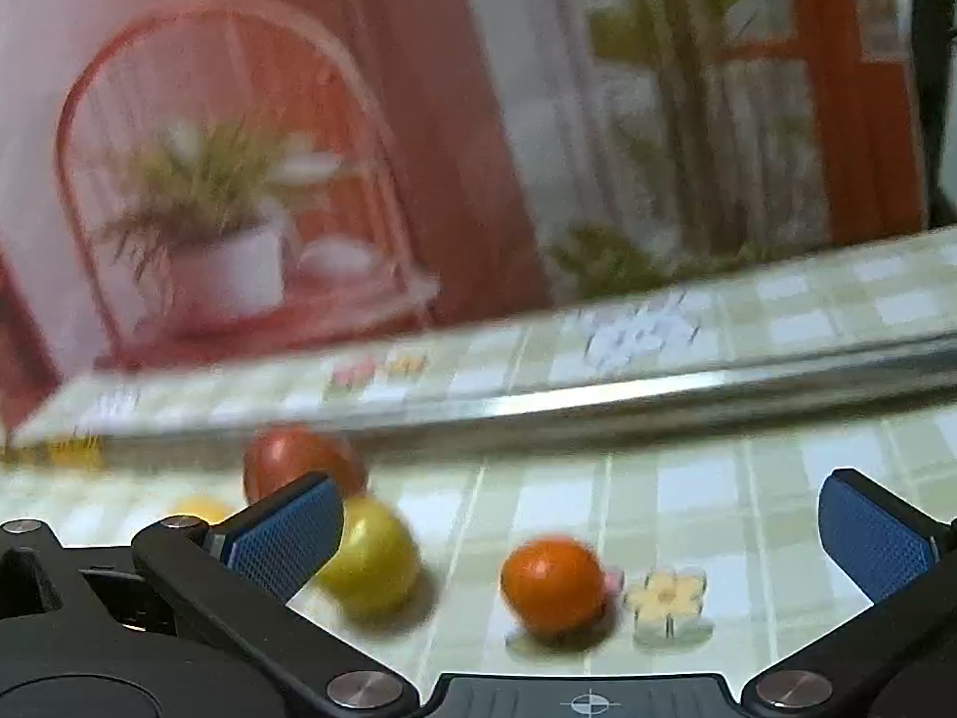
With the gripper opened to 0.09 m, will the small orange mandarin fit between the fingers?
1) No
2) Yes
Answer: 2
How far away does the small orange mandarin sit from the point where this was shot?
1) 1.096 m
2) 0.246 m
3) 0.519 m
4) 2.312 m
Answer: 2
